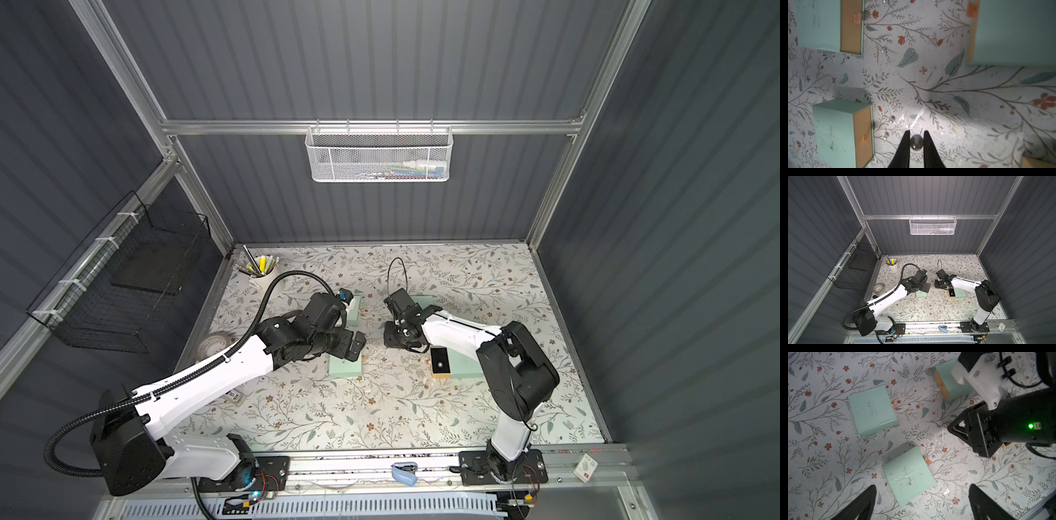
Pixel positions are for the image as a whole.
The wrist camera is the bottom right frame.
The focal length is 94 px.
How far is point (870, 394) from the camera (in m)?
0.230
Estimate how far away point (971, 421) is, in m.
0.125
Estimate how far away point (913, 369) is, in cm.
29.0
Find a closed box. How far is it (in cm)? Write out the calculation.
Pixel: (908, 477)
Edges: (889, 486), (928, 467)
Apparent span = √((928 − 889)² + (486 − 467)²) = 43 px
True span ≈ 9.0 cm
Depth = focal length × true span ÷ apparent span = 94 × 9.0 ÷ 43 = 19.7 cm
